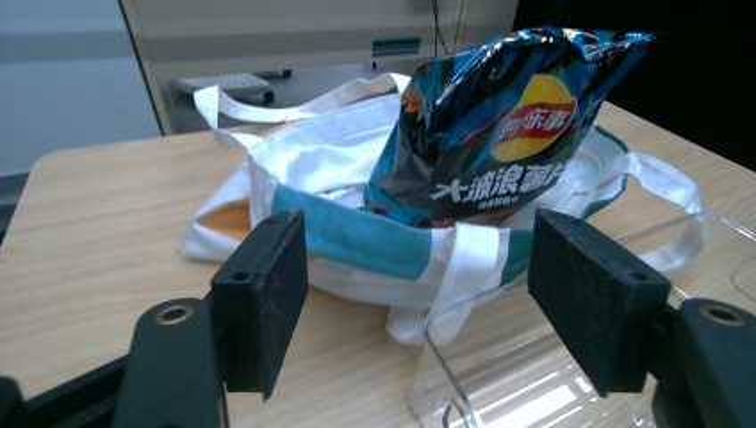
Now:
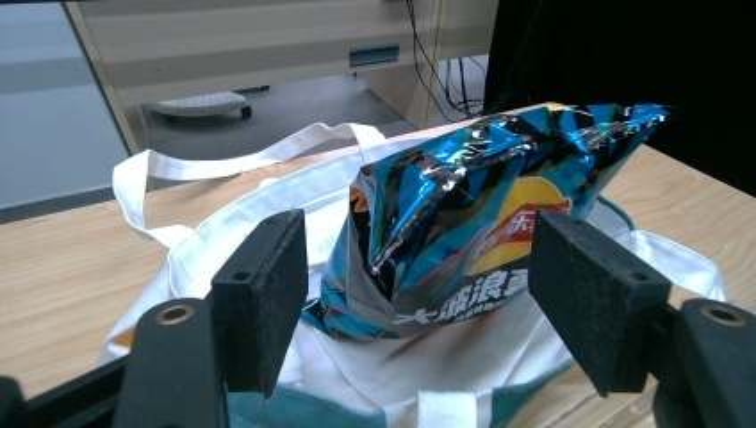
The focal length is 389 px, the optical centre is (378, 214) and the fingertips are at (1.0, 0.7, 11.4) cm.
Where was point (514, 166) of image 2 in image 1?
[535, 58]
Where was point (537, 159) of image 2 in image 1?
[552, 60]
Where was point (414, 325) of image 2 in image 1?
[447, 202]
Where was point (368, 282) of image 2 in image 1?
[415, 161]
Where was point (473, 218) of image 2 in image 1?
[503, 90]
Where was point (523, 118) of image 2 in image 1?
[545, 29]
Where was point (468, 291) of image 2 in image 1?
[491, 178]
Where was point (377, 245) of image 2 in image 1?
[427, 122]
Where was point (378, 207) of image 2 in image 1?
[435, 86]
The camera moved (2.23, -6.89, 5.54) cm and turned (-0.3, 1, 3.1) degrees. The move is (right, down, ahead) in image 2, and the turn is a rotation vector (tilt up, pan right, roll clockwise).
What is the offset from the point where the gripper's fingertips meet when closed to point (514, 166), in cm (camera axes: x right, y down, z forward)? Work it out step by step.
In image 1: (535, 58)
Lens distortion: small
Without the rotation = (535, 58) rotated by (0.3, -1, -3.1) degrees = (519, 49)
Disparity in y = 49 - 166 = -117 px
Pixels from centre = 49 - 214 = -165 px
Depth = (focal length * move down - pixels from centre * move ahead) / disparity = (389 * (-6.89) - (-165) * 5.54) / (-117) = (-2680.21 - (-914.1)) / (-117) = -1766.11 / (-117) = 15.1 cm
Right of the camera = (x - centre x) * depth / focal length = (514 - 378) * 15.1 / 389 = 5.3 cm
Down from the camera = (y - centre y) * depth / focal length = (166 - 214) * 15.1 / 389 = -1.9 cm
Offset = (right, down, depth) - fingertips = (5.3, -1.9, 15.1) - (1.0, 0.7, 11.4) = (4.3, -2.6, 3.7) cm
Between the fingers? no
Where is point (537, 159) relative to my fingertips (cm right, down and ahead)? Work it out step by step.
In image 1: (552, 60)
Lens distortion: small
Without the rotation = (552, 60) rotated by (0.3, -1, -3.1) degrees = (536, 50)
Disparity in y = 50 - 159 = -109 px
Pixels from centre = 50 - 214 = -164 px
Depth = (focal length * move down - pixels from centre * move ahead) / disparity = (389 * (-6.89) - (-164) * 5.54) / (-109) = (-2680.21 - (-908.56)) / (-109) = -1771.65 / (-109) = 16.3 cm
Right of the camera = (x - centre x) * depth / focal length = (537 - 378) * 16.3 / 389 = 6.7 cm
Down from the camera = (y - centre y) * depth / focal length = (159 - 214) * 16.3 / 389 = -2.3 cm
Offset = (right, down, depth) - fingertips = (6.7, -2.3, 16.3) - (1.0, 0.7, 11.4) = (5.7, -3.0, 4.9) cm
Between the fingers? no
